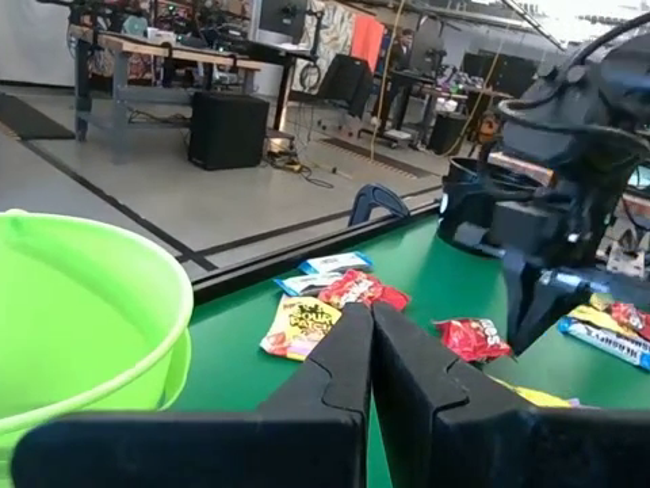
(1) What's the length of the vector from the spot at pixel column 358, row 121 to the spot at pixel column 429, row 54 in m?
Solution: 1.12
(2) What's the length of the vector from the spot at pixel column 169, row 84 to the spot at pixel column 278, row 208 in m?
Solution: 1.47
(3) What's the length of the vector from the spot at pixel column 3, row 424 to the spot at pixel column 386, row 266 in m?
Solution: 0.45
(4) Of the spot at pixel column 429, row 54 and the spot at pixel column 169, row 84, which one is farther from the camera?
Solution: spot at pixel column 429, row 54
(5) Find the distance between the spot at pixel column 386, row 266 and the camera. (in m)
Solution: 0.54
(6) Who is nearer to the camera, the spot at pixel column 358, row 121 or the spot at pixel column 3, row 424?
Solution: spot at pixel column 3, row 424
